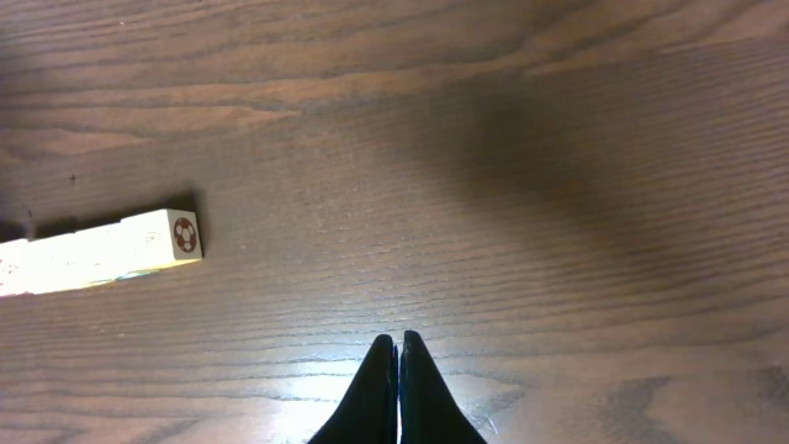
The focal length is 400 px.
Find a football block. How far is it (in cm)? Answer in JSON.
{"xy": [102, 254], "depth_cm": 22.6}
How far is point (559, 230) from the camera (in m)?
0.227
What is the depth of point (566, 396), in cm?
22.0
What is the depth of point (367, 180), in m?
0.242
